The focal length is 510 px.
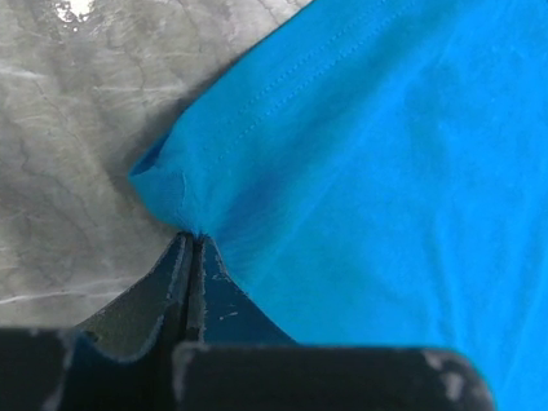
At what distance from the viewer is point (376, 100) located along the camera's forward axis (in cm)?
19.0

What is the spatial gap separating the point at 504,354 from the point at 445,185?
0.437 feet

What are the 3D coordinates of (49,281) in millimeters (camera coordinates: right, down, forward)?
(-69, 24, 151)

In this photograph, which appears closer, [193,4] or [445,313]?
[193,4]

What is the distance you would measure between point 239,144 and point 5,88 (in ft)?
0.25

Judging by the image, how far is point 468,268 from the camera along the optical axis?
26.2cm

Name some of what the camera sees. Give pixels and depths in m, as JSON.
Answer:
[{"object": "teal shirt", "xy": [425, 129], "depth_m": 0.213}]

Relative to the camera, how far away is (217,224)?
0.18 metres

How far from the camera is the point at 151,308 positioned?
0.290 feet

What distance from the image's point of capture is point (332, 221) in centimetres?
20.6

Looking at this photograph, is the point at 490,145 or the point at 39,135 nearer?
the point at 39,135

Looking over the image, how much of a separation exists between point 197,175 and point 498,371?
237mm

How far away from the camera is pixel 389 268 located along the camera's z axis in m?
0.23

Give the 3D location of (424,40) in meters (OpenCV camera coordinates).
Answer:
(0.055, -0.061, 0.190)

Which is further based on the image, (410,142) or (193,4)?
(410,142)

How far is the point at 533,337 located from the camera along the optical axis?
0.32 m

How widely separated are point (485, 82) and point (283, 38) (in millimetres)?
103

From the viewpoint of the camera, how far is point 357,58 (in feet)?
0.59
